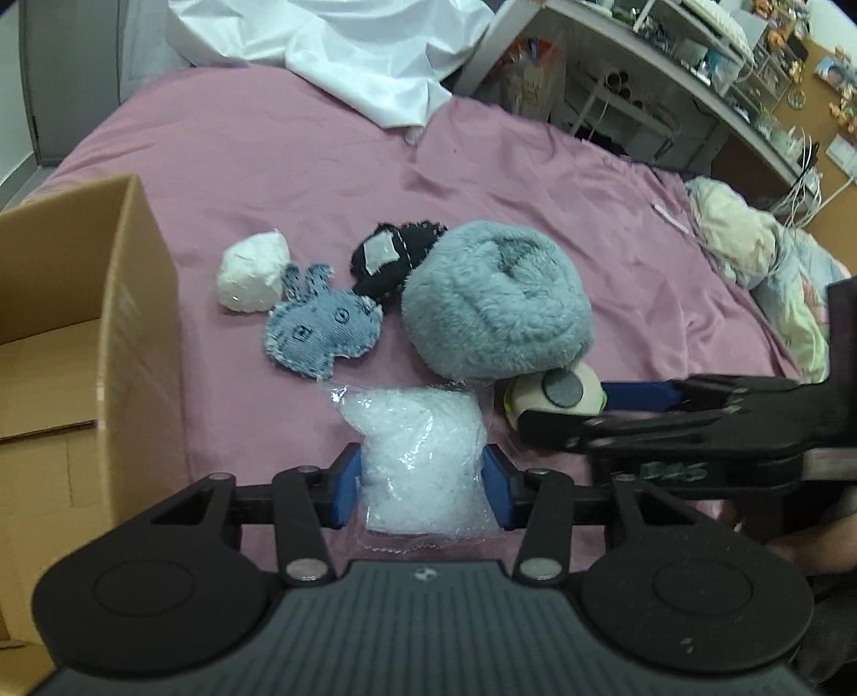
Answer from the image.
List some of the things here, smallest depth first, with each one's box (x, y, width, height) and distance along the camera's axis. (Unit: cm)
1. gray plush ball: [402, 221, 191, 159]; 17.5 cm
2. white crumpled ball: [216, 229, 74, 84]; 20.3 cm
3. beige round object: [505, 362, 101, 67]; 20.5 cm
4. blue denim bunny toy: [264, 264, 118, 115]; 20.8 cm
5. black fabric toy: [351, 221, 96, 82]; 23.0 cm

